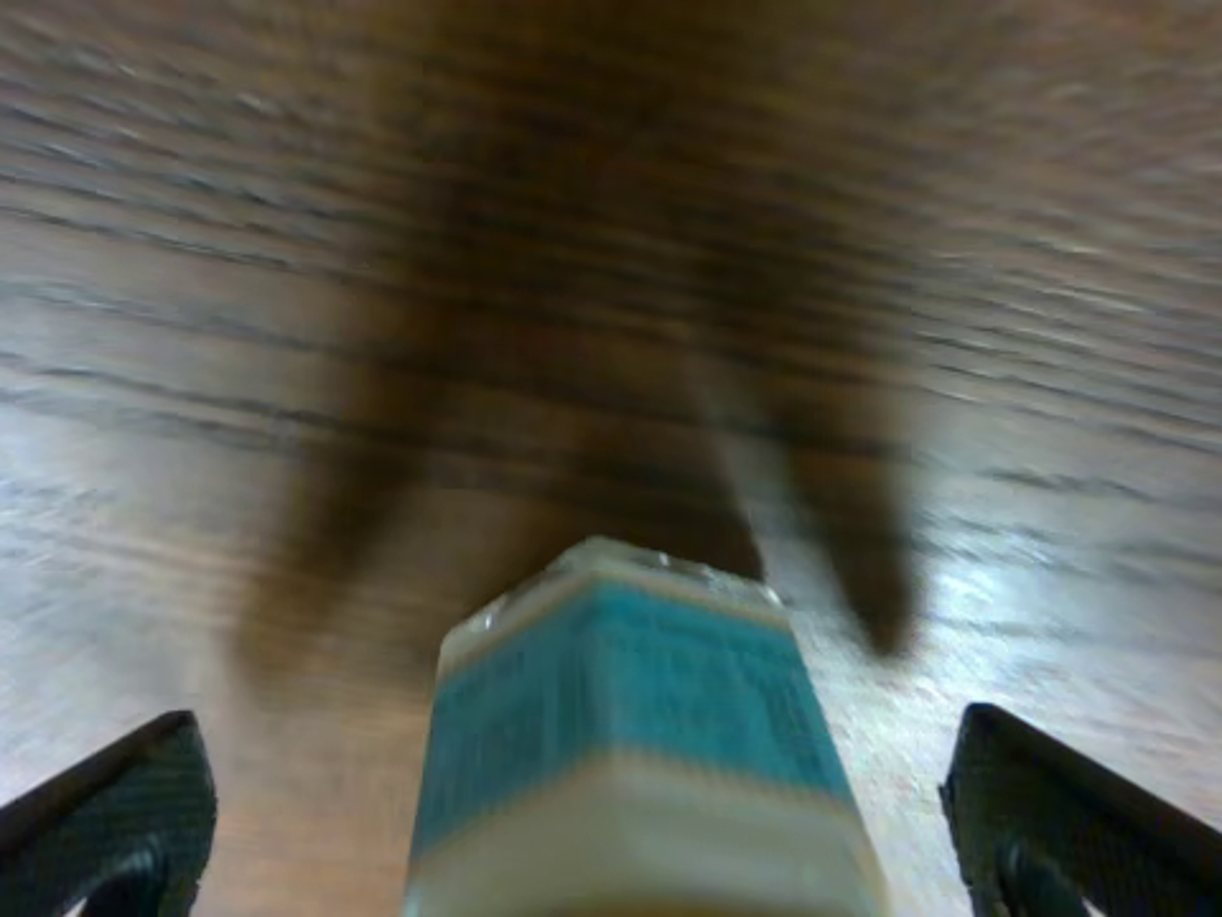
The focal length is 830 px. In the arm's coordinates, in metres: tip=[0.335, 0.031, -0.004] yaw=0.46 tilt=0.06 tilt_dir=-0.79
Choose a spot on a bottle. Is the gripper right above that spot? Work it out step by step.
Bottle: at (640, 793)
Going straight down, the gripper lands at: (581, 681)
Gap right in the image ≈ 0.004 m
Gap up in the image ≈ 0.024 m (measured parallel to the ground, though from here the point appears below the landing spot)
Image right, in the arm's axes = (cos(yaw), sin(yaw)) = (cos(0.46), sin(0.46)) = (0.896, 0.444)
Image up, in the arm's axes = (-sin(yaw), cos(yaw)) = (-0.444, 0.896)
Move = gap right × image right + gap up × image up = 0.004 × (0.896, 0.444) + 0.024 × (-0.444, 0.896) = (-0.007, 0.023) m
Goal = tip + move = (0.335, 0.031) + (-0.007, 0.023) = (0.328, 0.054) m
Length of the move = √((-0.007)² + 0.023²) = 0.024 m
Lined up (within 0.02 m)? 0.024 ≥ 0.02, so no
